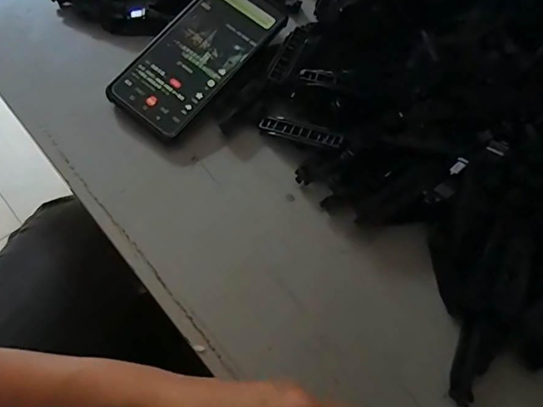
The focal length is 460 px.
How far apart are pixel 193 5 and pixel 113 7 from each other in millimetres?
85

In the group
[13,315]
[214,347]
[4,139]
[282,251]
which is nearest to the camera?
[214,347]

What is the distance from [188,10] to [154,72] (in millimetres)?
73

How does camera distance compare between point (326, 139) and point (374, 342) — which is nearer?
point (374, 342)

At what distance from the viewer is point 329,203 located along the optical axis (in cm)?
38.1

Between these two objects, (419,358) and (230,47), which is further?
(230,47)

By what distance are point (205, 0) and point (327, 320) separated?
1.001ft

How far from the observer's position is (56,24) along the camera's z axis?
43.7 cm

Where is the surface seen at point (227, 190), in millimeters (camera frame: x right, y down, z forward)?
(-38, -11, 385)

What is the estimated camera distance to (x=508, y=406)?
0.328m

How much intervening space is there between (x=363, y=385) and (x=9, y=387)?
0.224 metres

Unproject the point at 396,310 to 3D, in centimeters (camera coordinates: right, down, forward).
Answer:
(9.3, 8.1, 35.9)

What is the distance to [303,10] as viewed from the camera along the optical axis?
480 millimetres

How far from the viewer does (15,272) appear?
0.441 meters

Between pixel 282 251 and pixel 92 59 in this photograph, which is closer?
pixel 282 251

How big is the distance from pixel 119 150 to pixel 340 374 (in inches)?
9.71

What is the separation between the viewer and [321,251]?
372 millimetres

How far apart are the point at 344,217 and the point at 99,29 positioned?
297 mm

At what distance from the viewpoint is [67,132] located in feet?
1.261

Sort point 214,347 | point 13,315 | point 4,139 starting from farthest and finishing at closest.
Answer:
point 4,139 → point 13,315 → point 214,347

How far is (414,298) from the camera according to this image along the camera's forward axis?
1.187 ft

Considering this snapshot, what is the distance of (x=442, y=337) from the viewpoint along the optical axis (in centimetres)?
34.9

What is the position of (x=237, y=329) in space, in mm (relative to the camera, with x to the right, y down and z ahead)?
(-26, 91, 333)
